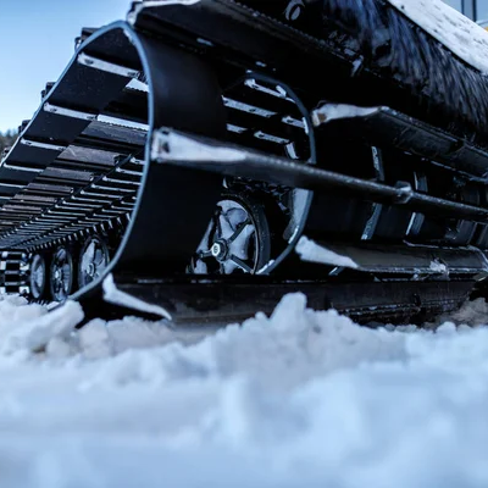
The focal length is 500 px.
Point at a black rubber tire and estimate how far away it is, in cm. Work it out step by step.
Location: (259, 234)
Edges: (238, 271), (255, 199)
Apparent span = √((255 − 238)² + (271 − 199)²) = 74 px
True span ≈ 45.0 cm
Depth = focal length × true span / apparent span = 500 × 45.0 / 74 = 304.1 cm
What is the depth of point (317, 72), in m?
2.182
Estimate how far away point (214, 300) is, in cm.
197.4
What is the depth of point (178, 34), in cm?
188.2
